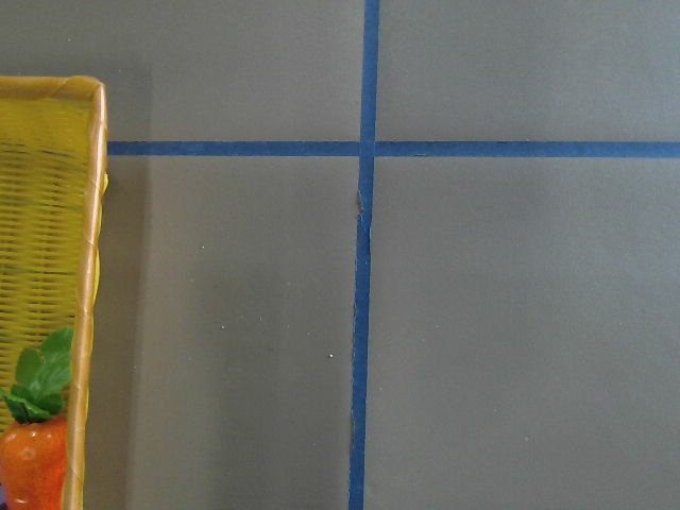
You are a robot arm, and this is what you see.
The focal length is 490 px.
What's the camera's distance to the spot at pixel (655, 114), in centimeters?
approx. 31.6 cm
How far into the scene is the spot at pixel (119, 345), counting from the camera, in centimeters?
approx. 34.8 cm
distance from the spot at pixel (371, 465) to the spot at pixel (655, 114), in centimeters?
approx. 29.6 cm
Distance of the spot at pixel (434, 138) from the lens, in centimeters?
approx. 33.1 cm
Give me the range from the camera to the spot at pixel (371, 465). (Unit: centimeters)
approx. 33.0 cm
